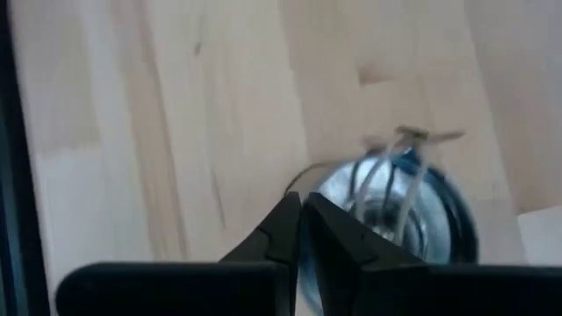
I'd like to know the distance between the surface at column 204, row 80 and the surface at column 293, row 205. around 143 mm
Which of the surface at column 332, row 220 or the surface at column 342, row 87 is the shorter distance from the camera? the surface at column 332, row 220
How far into the scene is the surface at column 390, row 107, counting from the camera? around 207 mm
